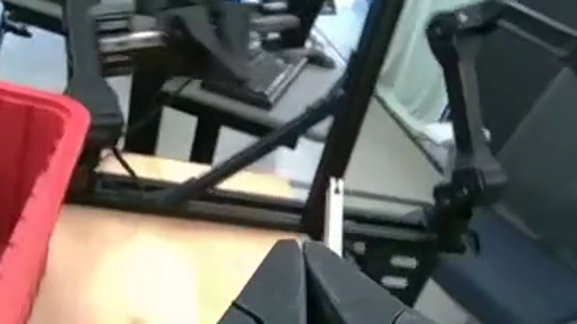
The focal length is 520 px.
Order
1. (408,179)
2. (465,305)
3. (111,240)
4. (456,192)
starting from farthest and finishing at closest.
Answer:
(408,179), (465,305), (456,192), (111,240)

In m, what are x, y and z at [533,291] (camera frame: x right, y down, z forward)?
(0.684, 0.365, 1.492)

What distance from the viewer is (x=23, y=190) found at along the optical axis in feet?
1.865

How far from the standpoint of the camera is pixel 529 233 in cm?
180.3

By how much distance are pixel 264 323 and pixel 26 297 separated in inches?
11.21

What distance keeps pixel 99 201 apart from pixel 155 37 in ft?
1.271

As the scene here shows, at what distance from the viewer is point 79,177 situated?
28.27 inches

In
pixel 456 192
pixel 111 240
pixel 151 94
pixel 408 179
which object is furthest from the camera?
pixel 408 179

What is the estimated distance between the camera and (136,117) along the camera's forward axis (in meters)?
1.106

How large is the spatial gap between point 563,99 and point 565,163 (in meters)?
0.203

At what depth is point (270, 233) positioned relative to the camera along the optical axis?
80.5 cm

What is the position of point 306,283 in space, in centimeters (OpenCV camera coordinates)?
(0.3, 2.0, 8.6)

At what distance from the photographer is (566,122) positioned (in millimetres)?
1689

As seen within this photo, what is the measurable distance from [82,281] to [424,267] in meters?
0.570

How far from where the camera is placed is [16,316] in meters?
0.280

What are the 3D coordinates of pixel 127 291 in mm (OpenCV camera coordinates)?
(-194, 155, 605)

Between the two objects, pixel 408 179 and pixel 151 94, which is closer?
pixel 151 94

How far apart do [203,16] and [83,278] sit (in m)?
0.361

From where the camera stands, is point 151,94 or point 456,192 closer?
point 456,192

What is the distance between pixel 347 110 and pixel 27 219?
481mm

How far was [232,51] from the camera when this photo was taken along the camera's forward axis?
1.386 ft

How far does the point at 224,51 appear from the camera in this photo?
420 mm
